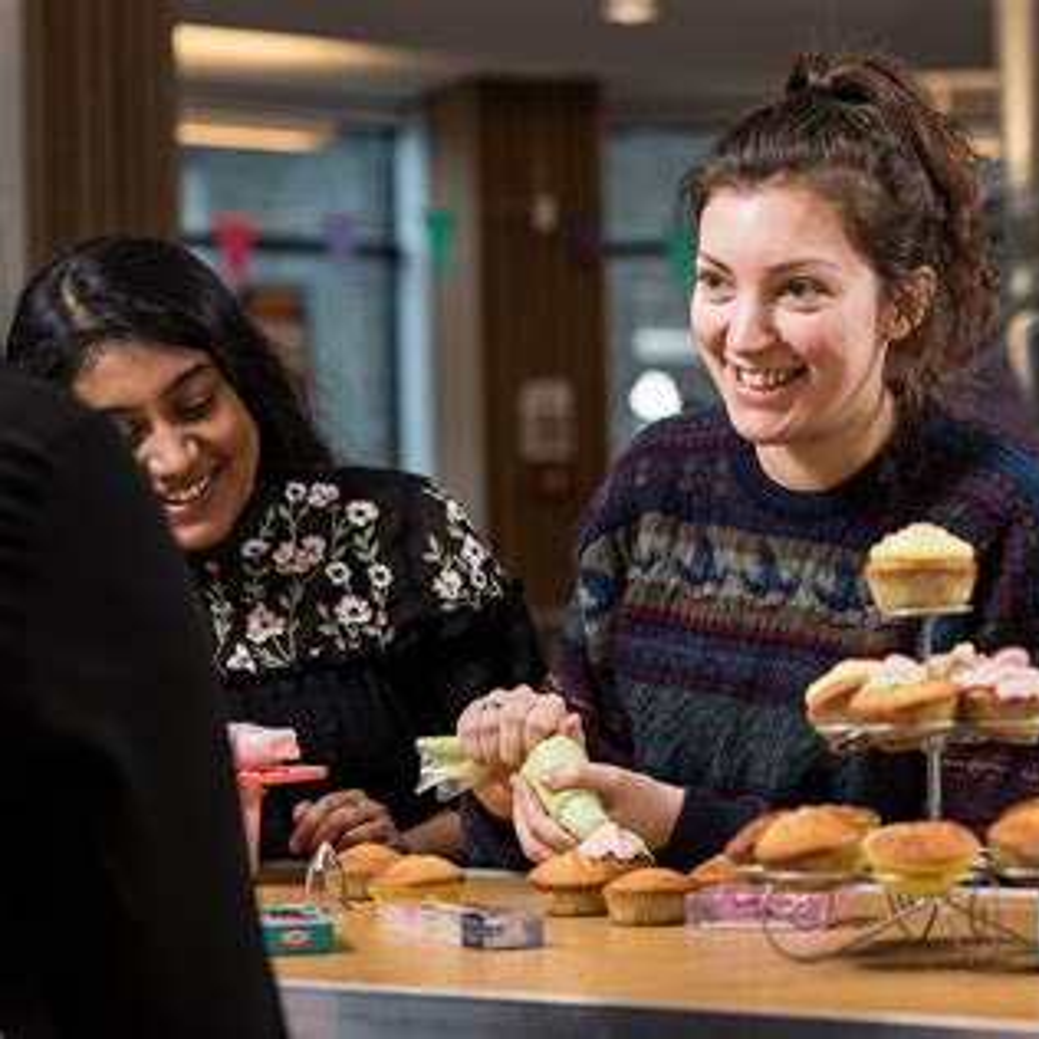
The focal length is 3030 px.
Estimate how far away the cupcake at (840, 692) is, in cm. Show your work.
Opposite edges: (853, 659), (816, 724)
Actual size ≈ 4.9 cm
Apparent size = √((853 - 816)² + (724 - 659)²) = 75 px
Depth = focal length × actual size / apparent size = 3030 × 4.9 / 75 = 198.0 cm
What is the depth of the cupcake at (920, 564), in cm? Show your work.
Opposite edges: (863, 569), (977, 569)
Actual size ≈ 7.9 cm
Apparent size = 977 - 863 = 114 px
Depth = focal length × actual size / apparent size = 3030 × 7.9 / 114 = 210.0 cm
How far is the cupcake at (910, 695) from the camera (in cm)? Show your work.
Opposite edges: (851, 697), (957, 701)
Actual size ≈ 6.8 cm
Apparent size = √((957 - 851)² + (701 - 697)²) = 106 px
Depth = focal length × actual size / apparent size = 3030 × 6.8 / 106 = 194.4 cm
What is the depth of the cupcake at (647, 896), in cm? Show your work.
Opposite edges: (602, 890), (690, 890)
Actual size ≈ 6.5 cm
Apparent size = 690 - 602 = 88 px
Depth = focal length × actual size / apparent size = 3030 × 6.5 / 88 = 223.8 cm
